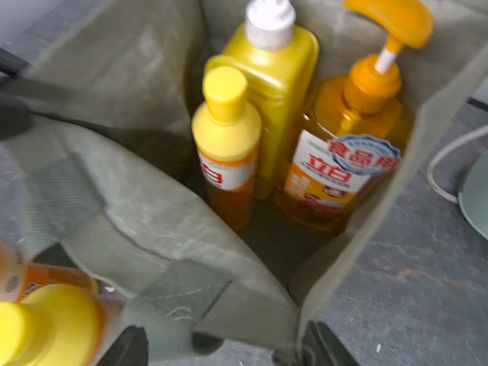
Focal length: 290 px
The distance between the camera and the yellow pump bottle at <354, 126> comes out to 22.5 cm.
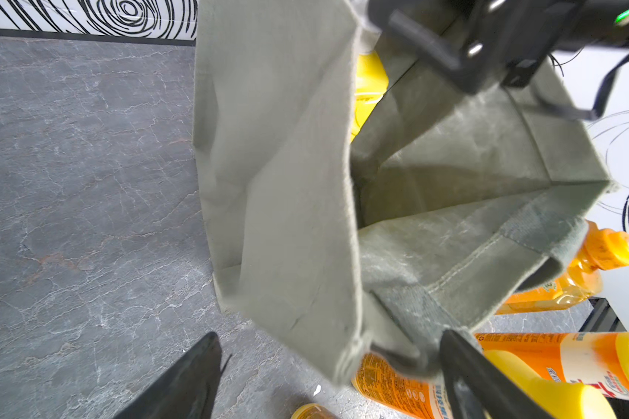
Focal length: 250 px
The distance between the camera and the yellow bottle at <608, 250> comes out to 23.9 cm.
